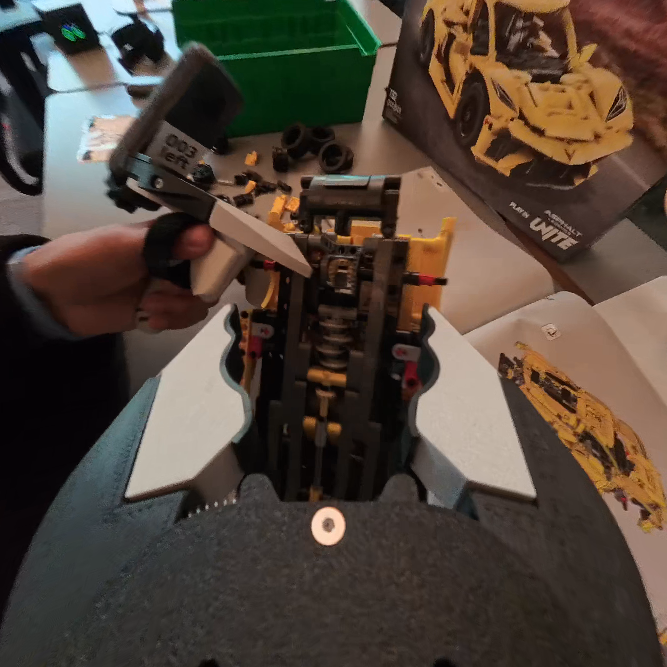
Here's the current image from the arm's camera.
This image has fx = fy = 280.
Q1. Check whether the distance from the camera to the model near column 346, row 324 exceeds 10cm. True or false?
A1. True.

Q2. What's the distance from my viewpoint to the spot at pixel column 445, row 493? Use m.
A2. About 0.065m.

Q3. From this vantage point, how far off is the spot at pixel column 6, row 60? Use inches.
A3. About 23.0in.

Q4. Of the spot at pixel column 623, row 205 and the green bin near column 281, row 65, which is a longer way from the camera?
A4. The green bin near column 281, row 65.

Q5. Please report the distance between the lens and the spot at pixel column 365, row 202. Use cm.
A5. About 14.3cm.

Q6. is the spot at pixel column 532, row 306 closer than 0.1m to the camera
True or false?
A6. False.

